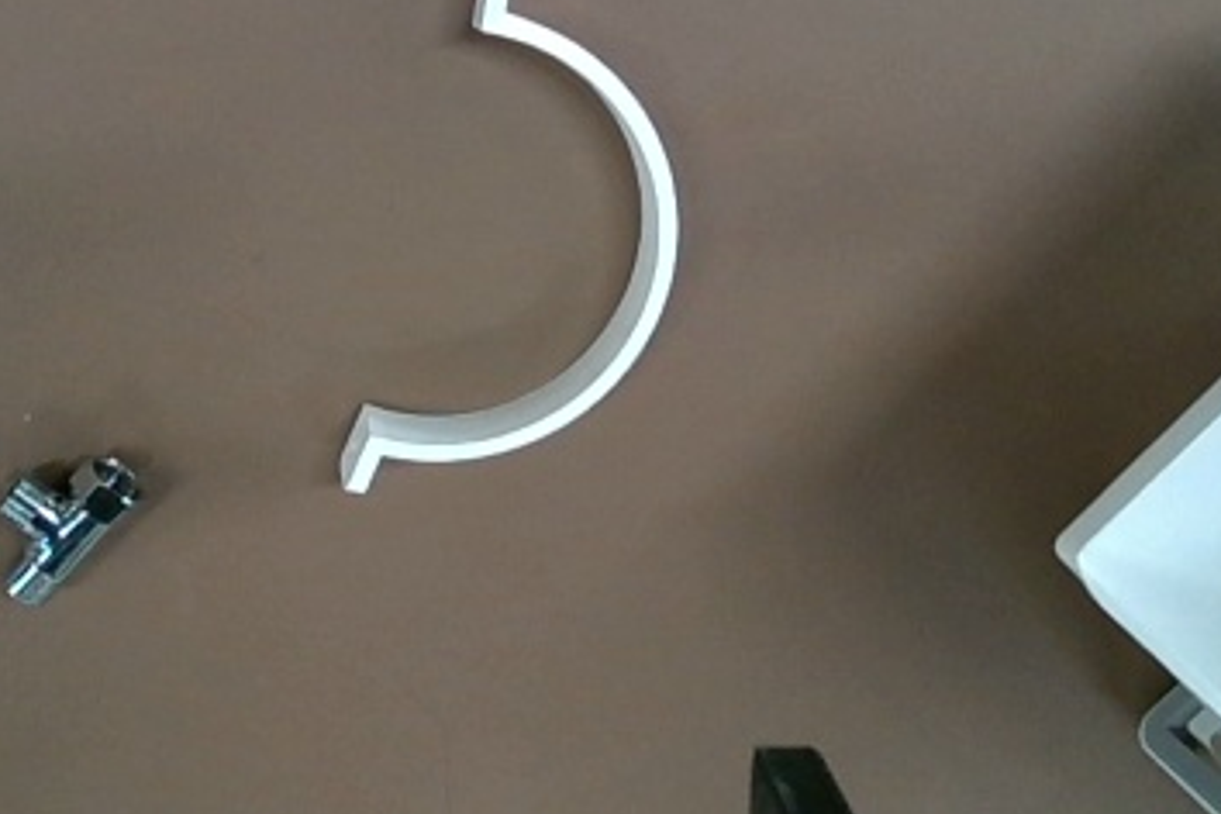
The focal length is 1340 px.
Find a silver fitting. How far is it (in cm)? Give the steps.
Pixel: (60, 505)
Endpoints: (18, 481), (87, 549)
Size in pixels = sqrt((87 - 18)**2 + (549 - 481)**2) = 97 px
True size ~ 3.4 cm
Distance = focal length * true size / size in pixels = 1340 * 3.4 / 97 = 47.0 cm
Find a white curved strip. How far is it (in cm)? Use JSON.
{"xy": [425, 436], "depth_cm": 47.9}
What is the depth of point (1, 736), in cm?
49.9
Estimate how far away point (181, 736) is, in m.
0.509
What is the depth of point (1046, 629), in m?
0.546
